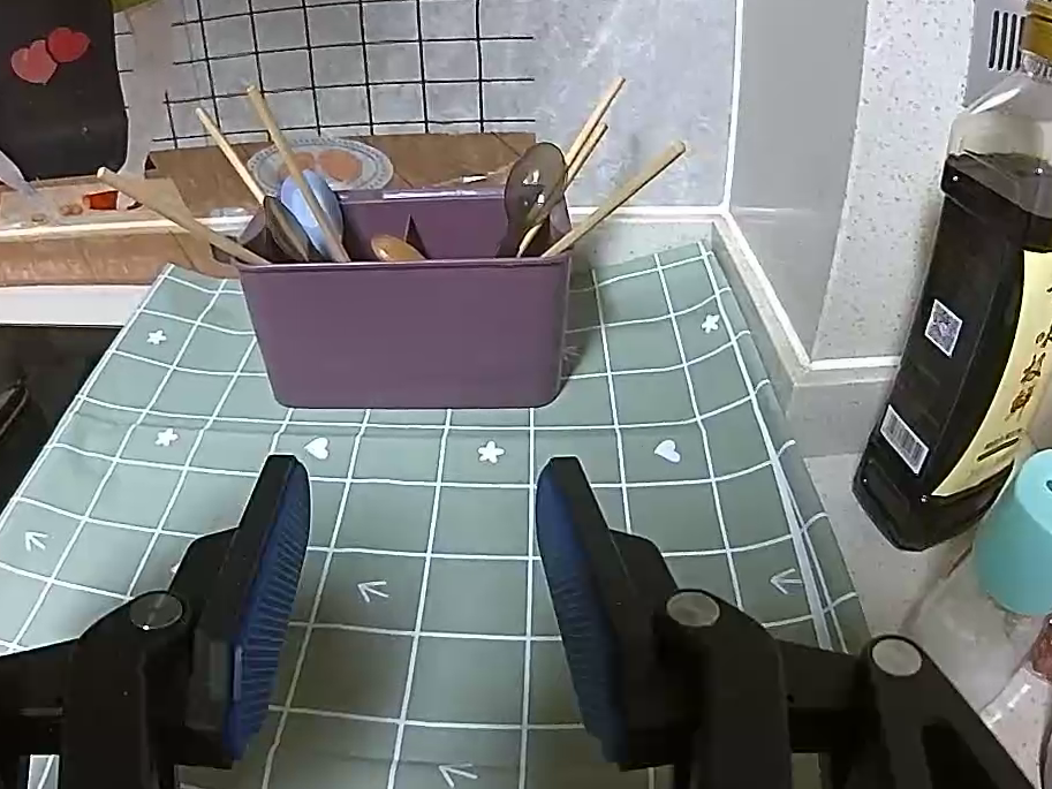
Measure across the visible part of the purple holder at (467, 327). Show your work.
True size ≈ 18.0 cm
Opposite edges: (247, 302), (566, 296)
Size in pixels = √((566 - 247)² + (302 - 296)²) = 319 px
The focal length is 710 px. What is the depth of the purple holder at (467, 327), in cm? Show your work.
Distance from the camera = focal length × true size / size in pixels = 710 × 18.0 / 319 = 40.1 cm
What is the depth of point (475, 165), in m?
0.521
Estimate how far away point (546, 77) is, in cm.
48.1
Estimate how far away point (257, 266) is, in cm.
38.5
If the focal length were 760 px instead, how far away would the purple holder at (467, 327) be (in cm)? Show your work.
Distance from the camera = focal length × true size / size in pixels = 760 × 18.0 / 319 = 42.9 cm
